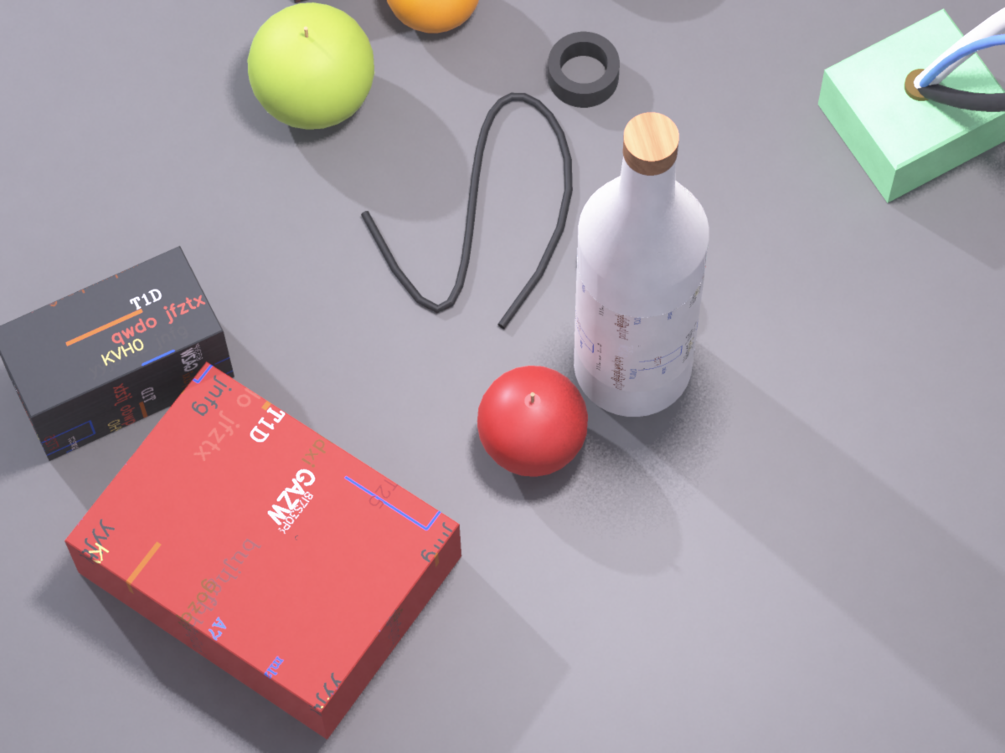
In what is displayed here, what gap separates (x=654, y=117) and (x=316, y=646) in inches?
15.04

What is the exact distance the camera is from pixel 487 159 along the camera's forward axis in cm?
184.9

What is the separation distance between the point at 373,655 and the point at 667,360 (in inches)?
9.96

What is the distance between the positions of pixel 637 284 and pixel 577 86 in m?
0.286

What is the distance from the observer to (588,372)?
5.725 feet

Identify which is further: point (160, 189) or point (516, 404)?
point (160, 189)

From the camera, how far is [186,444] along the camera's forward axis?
170.5 cm

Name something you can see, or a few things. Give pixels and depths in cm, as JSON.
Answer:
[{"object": "box", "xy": [112, 351], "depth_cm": 171.6}]

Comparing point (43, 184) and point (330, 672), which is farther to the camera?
point (43, 184)

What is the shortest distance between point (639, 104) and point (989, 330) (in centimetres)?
27.8

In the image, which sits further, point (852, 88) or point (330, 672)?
point (852, 88)

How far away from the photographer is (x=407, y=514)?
5.530ft

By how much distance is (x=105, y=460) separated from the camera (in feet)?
5.789

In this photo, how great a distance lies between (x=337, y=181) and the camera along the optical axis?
184.3cm

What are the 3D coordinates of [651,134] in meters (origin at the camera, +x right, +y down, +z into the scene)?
(0.081, -0.131, 1.513)

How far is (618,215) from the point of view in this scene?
157.4cm

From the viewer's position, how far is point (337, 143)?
6.084 feet

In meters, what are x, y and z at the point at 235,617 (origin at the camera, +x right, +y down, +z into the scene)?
(-0.159, 0.143, 1.660)
